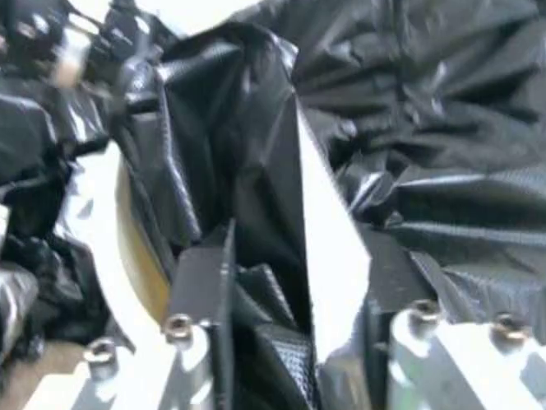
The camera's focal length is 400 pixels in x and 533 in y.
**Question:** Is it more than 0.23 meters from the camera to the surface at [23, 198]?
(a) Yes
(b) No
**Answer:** a

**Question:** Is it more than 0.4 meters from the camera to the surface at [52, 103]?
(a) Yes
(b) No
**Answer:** a

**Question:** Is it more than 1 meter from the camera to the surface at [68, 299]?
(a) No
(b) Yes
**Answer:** a

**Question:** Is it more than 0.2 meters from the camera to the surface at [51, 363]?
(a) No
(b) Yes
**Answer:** b

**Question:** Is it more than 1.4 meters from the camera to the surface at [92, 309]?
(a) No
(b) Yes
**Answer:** a

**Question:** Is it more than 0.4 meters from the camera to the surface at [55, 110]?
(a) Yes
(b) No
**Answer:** a

